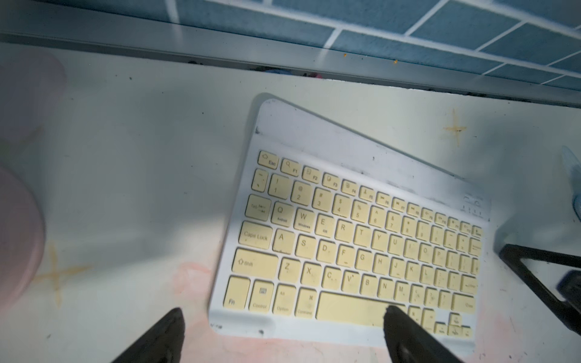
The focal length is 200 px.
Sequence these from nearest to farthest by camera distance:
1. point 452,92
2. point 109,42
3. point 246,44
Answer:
1. point 109,42
2. point 246,44
3. point 452,92

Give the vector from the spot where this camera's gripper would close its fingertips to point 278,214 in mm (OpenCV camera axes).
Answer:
(-4, -36, 45)

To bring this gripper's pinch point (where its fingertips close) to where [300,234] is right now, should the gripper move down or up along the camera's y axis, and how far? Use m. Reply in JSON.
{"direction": "up", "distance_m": 0.023}

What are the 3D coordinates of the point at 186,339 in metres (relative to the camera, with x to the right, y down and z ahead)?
(-0.058, 0.082, 0.121)

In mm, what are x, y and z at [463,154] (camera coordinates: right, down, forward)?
(179, -36, 203)

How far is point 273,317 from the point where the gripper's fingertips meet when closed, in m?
0.048

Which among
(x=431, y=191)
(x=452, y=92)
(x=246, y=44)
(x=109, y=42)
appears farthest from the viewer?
(x=452, y=92)

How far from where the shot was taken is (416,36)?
17.2 cm

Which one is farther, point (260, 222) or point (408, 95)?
point (408, 95)

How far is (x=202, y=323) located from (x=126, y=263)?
0.178 feet

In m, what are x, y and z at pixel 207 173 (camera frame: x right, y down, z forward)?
(-0.050, -0.011, 0.132)

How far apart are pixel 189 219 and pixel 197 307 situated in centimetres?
5.0

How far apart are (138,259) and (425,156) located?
235mm

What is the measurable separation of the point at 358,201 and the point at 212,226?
0.110 meters

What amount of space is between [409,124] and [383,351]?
18.1 centimetres

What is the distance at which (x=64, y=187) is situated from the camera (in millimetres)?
110

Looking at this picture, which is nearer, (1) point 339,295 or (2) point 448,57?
(1) point 339,295

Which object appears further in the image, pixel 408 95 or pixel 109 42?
pixel 408 95

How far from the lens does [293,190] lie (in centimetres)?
14.6

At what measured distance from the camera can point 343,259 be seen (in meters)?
0.150

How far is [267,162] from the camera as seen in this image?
14.3 centimetres

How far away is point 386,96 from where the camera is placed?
0.604 ft

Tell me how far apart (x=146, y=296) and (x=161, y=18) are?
0.163 metres

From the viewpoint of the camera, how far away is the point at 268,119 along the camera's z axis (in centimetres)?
14.8

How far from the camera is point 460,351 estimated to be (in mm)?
182

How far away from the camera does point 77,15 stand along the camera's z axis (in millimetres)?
119

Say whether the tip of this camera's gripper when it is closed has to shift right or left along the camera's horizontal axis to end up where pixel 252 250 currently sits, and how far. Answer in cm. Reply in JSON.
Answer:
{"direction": "left", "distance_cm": 2.1}
